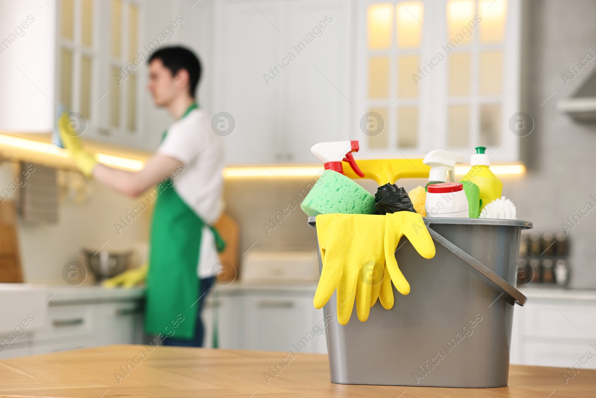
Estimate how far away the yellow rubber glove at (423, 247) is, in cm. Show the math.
Endpoints: (392, 213), (390, 308)
True size: about 12.6 cm
Size in pixels = sqrt((392 - 390)^2 + (308 - 213)^2) = 95 px
Focal length: about 1560 px
Depth = focal length * true size / size in pixels = 1560 * 12.6 / 95 = 206.9 cm
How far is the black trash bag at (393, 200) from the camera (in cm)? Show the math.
Endpoints: (375, 212), (416, 212)
True size: about 5.6 cm
Size in pixels = 416 - 375 = 41 px
Depth = focal length * true size / size in pixels = 1560 * 5.6 / 41 = 213.1 cm
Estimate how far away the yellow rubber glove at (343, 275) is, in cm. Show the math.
Endpoints: (346, 213), (344, 325)
True size: about 14.7 cm
Size in pixels = sqrt((346 - 344)^2 + (325 - 213)^2) = 112 px
Depth = focal length * true size / size in pixels = 1560 * 14.7 / 112 = 204.8 cm
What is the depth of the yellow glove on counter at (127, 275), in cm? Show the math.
Endpoints: (101, 285), (147, 268)
True size: about 18.5 cm
Size in pixels = sqrt((147 - 101)^2 + (285 - 268)^2) = 49 px
Depth = focal length * true size / size in pixels = 1560 * 18.5 / 49 = 589.0 cm
